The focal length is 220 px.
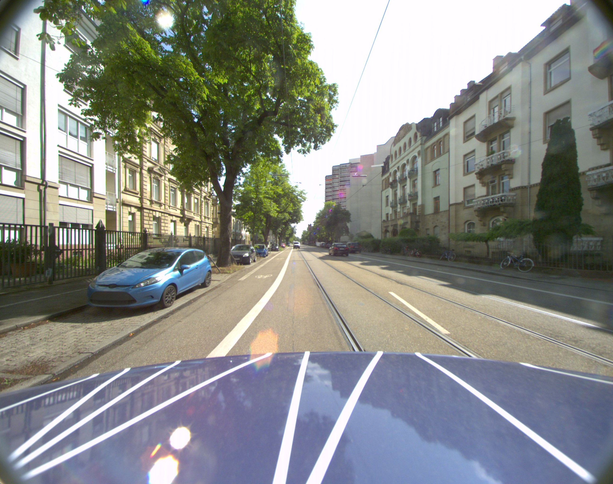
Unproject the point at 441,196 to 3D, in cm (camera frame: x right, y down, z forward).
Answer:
(1648, -589, 2657)

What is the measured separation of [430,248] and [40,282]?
1143 inches

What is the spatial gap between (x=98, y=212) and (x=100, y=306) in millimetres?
15379

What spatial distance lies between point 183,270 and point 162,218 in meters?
19.4

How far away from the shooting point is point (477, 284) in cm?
856

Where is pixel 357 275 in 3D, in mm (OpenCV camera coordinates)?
(2504, 1545, 10828)

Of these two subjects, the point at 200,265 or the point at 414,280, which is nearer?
the point at 200,265

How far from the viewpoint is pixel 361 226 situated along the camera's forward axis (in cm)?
5918

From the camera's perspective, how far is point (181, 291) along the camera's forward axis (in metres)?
6.13

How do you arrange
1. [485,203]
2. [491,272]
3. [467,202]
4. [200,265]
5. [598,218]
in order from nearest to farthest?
[200,265]
[491,272]
[598,218]
[485,203]
[467,202]

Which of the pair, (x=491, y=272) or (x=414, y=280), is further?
(x=491, y=272)

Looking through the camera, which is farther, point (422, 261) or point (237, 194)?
point (237, 194)

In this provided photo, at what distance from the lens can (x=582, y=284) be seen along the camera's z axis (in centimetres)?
850

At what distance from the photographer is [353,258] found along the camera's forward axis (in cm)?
2129

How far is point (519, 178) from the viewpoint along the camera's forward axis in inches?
669

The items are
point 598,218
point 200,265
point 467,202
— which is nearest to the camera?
point 200,265

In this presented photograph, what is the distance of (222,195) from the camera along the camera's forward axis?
11.3 m

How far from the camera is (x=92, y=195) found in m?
14.9

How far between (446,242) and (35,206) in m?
34.2

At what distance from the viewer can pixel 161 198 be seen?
22447 mm

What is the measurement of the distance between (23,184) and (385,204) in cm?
4433

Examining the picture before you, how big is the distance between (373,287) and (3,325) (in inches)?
356

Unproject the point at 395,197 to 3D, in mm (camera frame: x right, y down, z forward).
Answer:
(15675, -8435, 38487)
